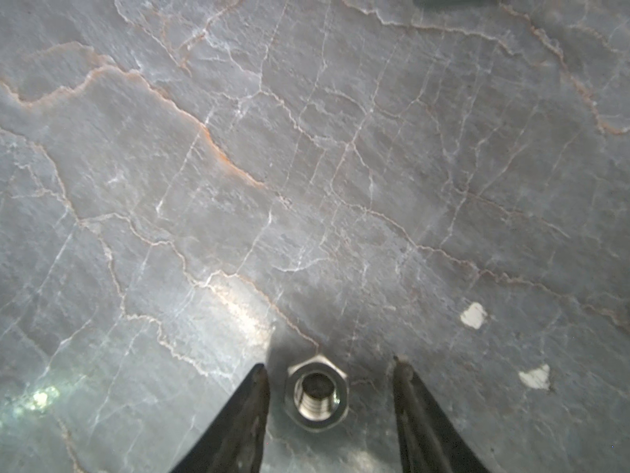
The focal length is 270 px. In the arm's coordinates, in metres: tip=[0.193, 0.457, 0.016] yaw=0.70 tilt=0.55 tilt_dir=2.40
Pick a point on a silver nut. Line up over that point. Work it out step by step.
Silver nut: pixel (317, 381)
Where the gripper would land: (326, 377)
Offset right in the picture ≈ -0.003 m
Offset up in the picture ≈ -0.002 m
Picture right, in the arm's axes = (cos(yaw), sin(yaw)) = (cos(0.70), sin(0.70)) = (0.765, 0.644)
Picture up, in the arm's axes = (-sin(yaw), cos(yaw)) = (-0.644, 0.765)
Move = offset right × picture right + offset up × picture up = -0.003 × (0.765, 0.644) + (-0.002) × (-0.644, 0.765) = (-0.001, -0.003) m
Goal = tip + move = (0.193, 0.457) + (-0.001, -0.003) = (0.192, 0.454) m
Distance to move = √((-0.001)² + (-0.003)²) = 0.003 m
Lined up before the move (within 0.02 m)? 0.003 < 0.02, so yes
